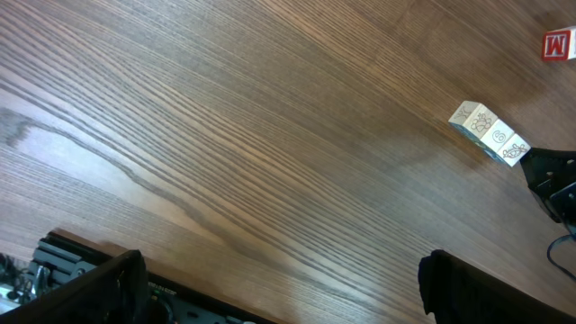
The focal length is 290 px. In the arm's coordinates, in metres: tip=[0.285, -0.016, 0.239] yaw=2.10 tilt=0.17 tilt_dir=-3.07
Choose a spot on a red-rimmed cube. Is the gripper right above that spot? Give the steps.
Red-rimmed cube: at (559, 49)
Going straight down, the gripper lands at: (270, 127)
Offset right in the picture ≈ 0.312 m
Offset up in the picture ≈ 0.088 m
Picture right, in the arm's axes = (cos(yaw), sin(yaw)) = (cos(2.10), sin(2.10)) = (-0.505, 0.863)
Picture up, in the arm's axes = (-sin(yaw), cos(yaw)) = (-0.863, -0.505)
Move = offset right × picture right + offset up × picture up = 0.312 × (-0.505, 0.863) + 0.088 × (-0.863, -0.505) = (-0.234, 0.225) m
Goal = tip + move = (0.285, -0.016) + (-0.234, 0.225) = (0.051, 0.209) m
Length of the move = √((-0.234)² + 0.225²) = 0.325 m
Lined up (within 0.02 m)? 0.325 ≥ 0.02, so no
